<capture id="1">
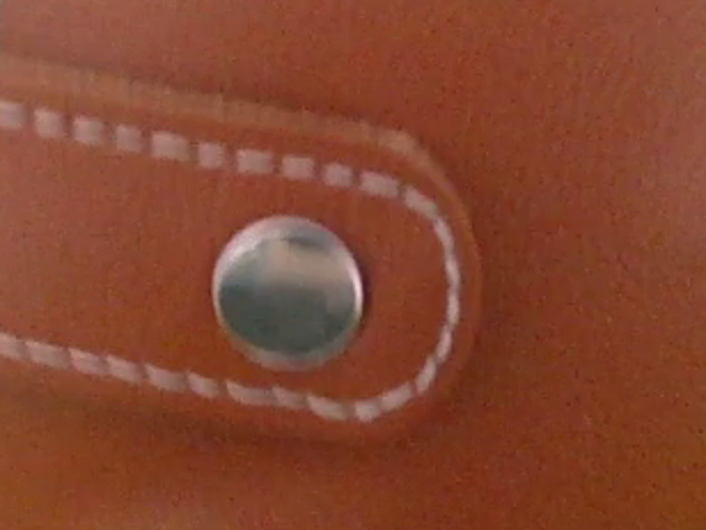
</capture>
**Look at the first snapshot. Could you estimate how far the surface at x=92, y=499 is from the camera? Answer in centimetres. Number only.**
7.0

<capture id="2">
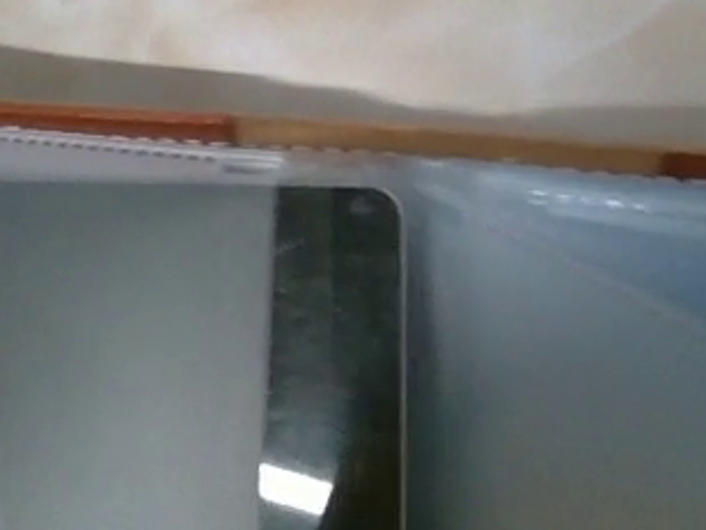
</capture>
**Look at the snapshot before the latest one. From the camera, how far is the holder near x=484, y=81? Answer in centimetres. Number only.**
6.2

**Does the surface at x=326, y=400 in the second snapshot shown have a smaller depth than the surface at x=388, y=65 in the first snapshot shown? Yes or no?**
No

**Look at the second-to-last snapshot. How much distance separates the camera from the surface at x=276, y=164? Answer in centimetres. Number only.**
6.0

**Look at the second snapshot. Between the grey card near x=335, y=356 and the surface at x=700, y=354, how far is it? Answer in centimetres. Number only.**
3.3

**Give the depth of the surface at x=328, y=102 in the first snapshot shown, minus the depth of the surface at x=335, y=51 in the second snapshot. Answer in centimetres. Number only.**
-3.1

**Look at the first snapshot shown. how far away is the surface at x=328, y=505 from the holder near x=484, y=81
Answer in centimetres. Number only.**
3.4

